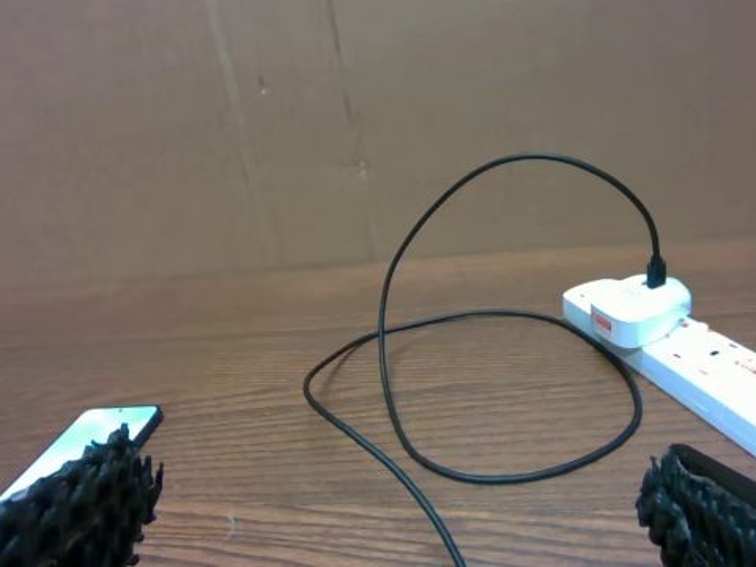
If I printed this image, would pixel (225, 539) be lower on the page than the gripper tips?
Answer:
Yes
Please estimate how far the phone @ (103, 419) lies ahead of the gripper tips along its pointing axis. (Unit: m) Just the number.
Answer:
0.260
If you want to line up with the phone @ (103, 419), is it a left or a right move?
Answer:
left
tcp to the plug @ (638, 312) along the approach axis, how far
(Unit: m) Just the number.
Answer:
0.256
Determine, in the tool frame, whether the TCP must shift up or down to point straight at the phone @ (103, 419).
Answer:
down
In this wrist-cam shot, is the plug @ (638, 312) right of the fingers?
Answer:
Yes
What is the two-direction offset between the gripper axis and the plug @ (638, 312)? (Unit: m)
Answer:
right: 0.163 / down: 0.103
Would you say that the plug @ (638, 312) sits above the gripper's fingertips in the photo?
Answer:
Yes
